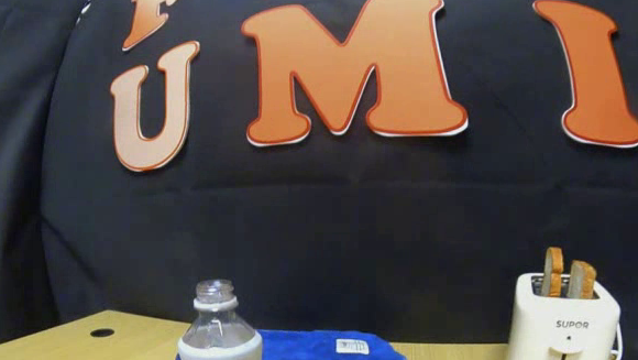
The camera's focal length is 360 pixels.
the point at 158,240 observed depth ... 697 millimetres
the point at 479,282 distance from viewpoint ... 478 millimetres
estimated depth of the point at 154,355 ... 495 millimetres
camera-to-point at 45,186 distance ... 927 millimetres
the point at 8,165 vs the point at 510,78 farther ... The point at 8,165
distance from camera to the point at 65,220 ... 850 millimetres
